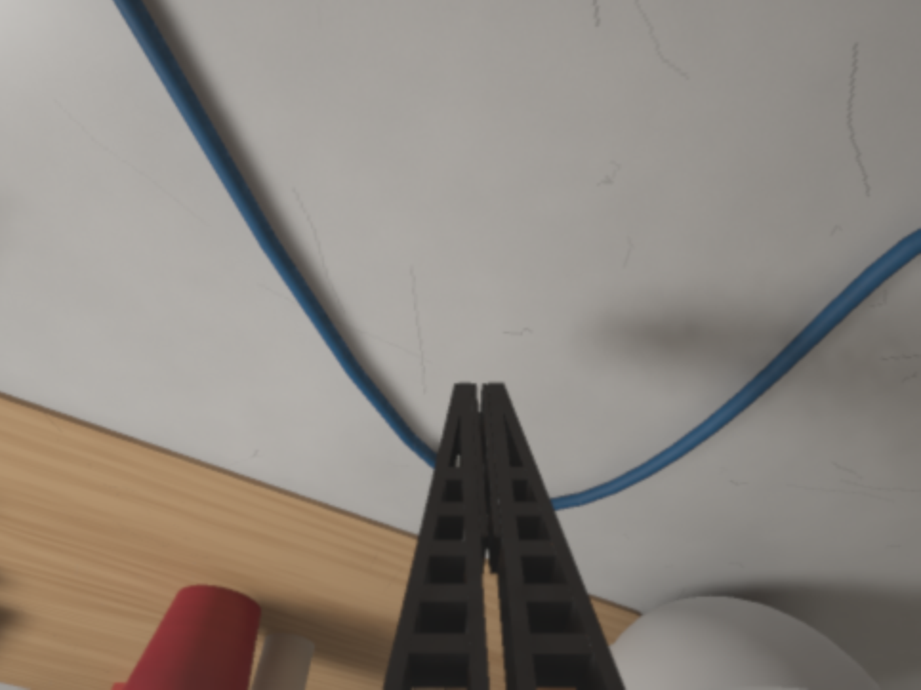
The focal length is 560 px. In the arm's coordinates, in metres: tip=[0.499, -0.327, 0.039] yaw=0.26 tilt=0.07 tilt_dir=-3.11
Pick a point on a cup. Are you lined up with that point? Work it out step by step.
Cup: at (201, 643)
Spot straight below the gripper: (479, 317)
Offset right in the image ≈ -0.125 m
Offset up in the image ≈ -0.186 m
Image right, in the arm's axes = (cos(yaw), sin(yaw)) = (cos(0.26), sin(0.26)) = (0.966, 0.257)
Image up, in the arm's axes = (-sin(yaw), cos(yaw)) = (-0.257, 0.966)
Move = offset right × image right + offset up × image up = -0.125 × (0.966, 0.257) + (-0.186) × (-0.257, 0.966) = (-0.073, -0.212) m
Goal = tip + move = (0.499, -0.327) + (-0.073, -0.212) = (0.426, -0.539) m
Distance to move = √((-0.073)² + (-0.212)²) = 0.224 m
Lined up (within 0.02 m)? 0.224 ≥ 0.02, so no
